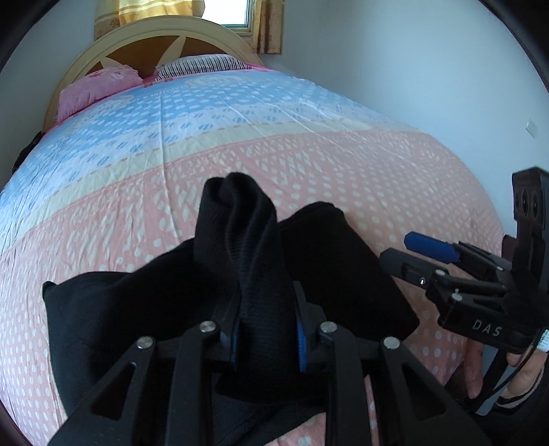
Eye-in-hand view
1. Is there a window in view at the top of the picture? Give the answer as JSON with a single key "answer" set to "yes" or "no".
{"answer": "yes"}
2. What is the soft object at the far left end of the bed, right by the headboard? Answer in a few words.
a pink pillow
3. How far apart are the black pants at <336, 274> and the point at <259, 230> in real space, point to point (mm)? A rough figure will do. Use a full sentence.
As the crow flies, the black pants at <336, 274> to the point at <259, 230> is 81 mm.
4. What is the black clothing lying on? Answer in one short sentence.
The black clothing is lying on the bed.
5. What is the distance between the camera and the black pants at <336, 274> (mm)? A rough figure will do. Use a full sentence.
The distance from the camera to the black pants at <336, 274> is 161 mm.
